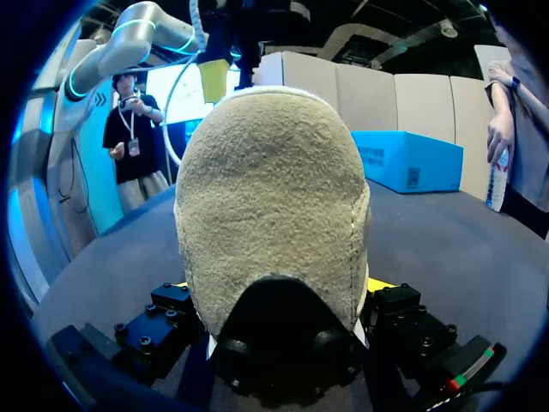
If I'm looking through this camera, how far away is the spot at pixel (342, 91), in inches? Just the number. 66.9
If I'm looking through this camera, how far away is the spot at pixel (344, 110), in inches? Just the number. 70.4
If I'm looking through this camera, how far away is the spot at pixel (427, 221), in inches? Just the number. 8.7
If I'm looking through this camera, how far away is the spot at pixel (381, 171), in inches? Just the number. 16.2
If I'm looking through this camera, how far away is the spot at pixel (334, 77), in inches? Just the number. 64.5
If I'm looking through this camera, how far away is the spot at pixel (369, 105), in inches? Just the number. 68.8
